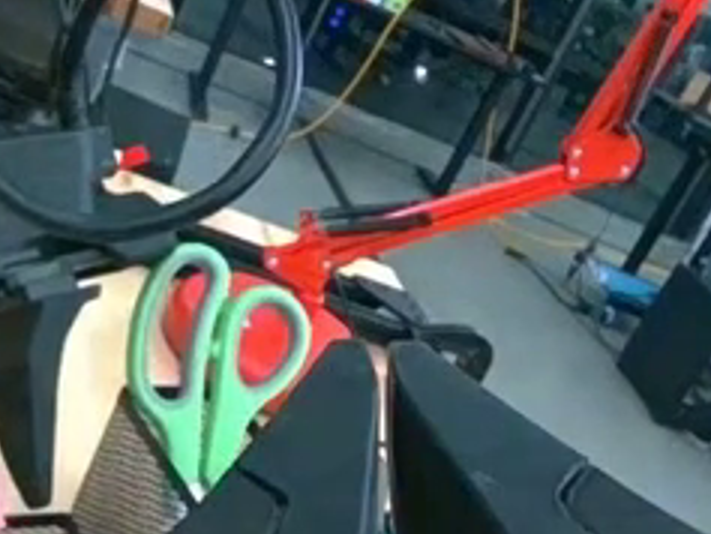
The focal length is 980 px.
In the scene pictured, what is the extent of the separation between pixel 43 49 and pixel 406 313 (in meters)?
0.349

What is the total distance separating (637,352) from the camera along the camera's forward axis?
3.729 m

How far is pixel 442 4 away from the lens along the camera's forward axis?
4.348 m

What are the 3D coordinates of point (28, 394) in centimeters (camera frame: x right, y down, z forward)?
(-11.6, 4.5, 34.1)

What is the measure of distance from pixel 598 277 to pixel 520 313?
66.8 cm

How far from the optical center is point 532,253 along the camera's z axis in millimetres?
4809

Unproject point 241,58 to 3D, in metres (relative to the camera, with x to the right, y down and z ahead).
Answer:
(-0.543, -0.984, 4.536)

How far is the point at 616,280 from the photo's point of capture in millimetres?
4323

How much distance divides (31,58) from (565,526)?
673 millimetres

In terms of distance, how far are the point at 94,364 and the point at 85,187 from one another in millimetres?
290

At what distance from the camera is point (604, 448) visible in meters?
3.074

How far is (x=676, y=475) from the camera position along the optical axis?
3.150 metres

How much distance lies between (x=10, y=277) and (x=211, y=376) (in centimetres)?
8.8

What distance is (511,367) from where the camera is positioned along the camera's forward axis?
10.912ft

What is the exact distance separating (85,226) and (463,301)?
3443mm

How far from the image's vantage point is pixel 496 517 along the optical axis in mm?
71

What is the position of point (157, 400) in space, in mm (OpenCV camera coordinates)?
(-77, 51, 376)

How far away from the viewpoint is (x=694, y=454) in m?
3.405
